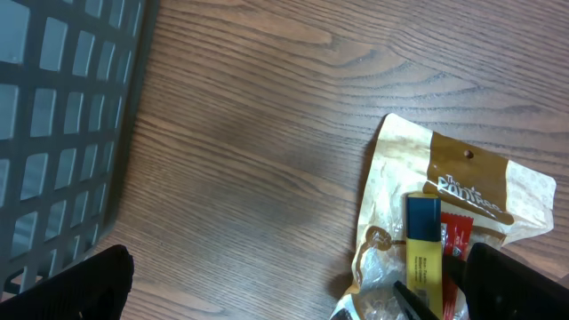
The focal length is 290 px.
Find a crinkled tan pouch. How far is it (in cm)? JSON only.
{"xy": [491, 190], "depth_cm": 23.4}
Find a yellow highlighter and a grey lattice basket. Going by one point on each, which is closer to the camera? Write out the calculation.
Yellow highlighter: pixel (423, 204), depth ≈ 21.9 cm
Grey lattice basket: pixel (76, 43), depth ≈ 16.0 cm
Compare the depths: 16.0 < 21.9
Closer to the camera: grey lattice basket
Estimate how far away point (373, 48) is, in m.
0.248
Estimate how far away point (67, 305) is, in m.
0.068
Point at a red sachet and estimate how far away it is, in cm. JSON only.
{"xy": [455, 223], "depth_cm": 22.6}
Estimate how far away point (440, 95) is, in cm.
24.8
